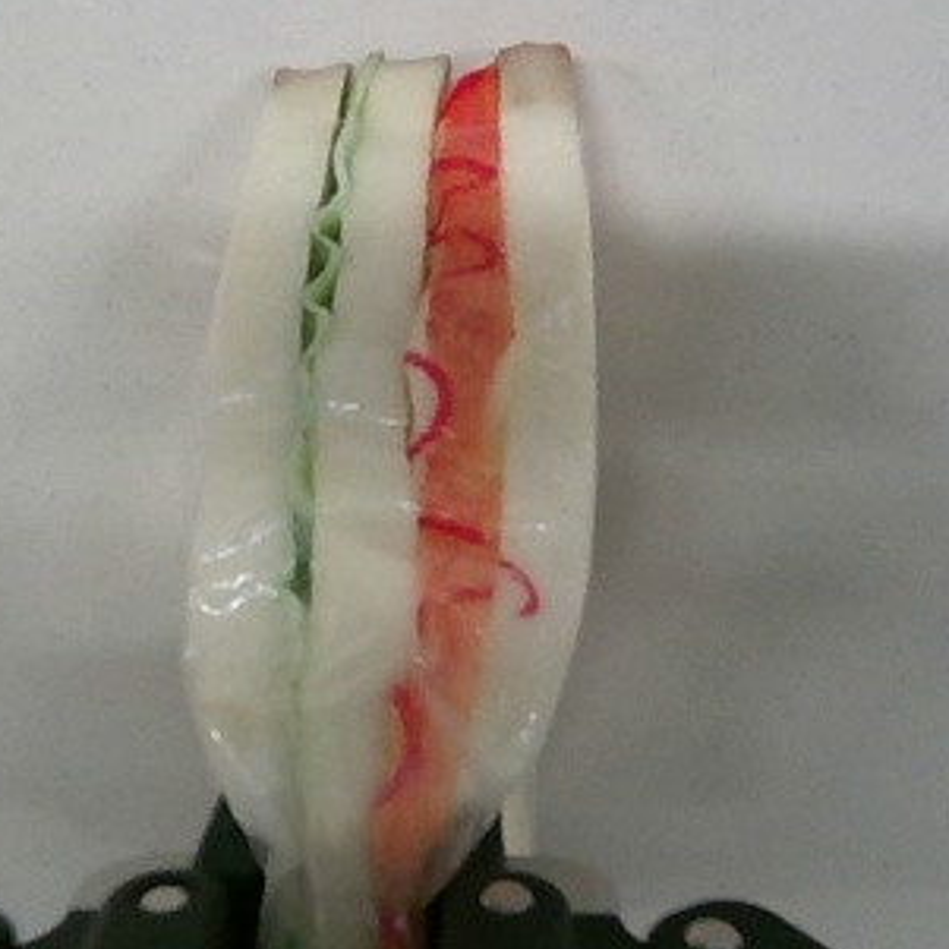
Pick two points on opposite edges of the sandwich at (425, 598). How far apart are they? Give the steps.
Real size ≈ 4.4 cm
Opposite edges: (186, 585), (580, 608)
Size in the image = √((580 − 186)² + (608 − 585)²) = 395 px
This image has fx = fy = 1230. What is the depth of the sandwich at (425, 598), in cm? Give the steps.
Depth = focal length × real size ÷ size in the image = 1230 × 4.4 ÷ 395 = 13.7 cm
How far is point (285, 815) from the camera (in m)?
0.127
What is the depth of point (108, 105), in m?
0.193
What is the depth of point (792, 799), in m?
0.228
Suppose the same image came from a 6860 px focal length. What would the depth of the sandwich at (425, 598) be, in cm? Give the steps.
Depth = focal length × real size ÷ size in the image = 6860 × 4.4 ÷ 395 = 76.4 cm
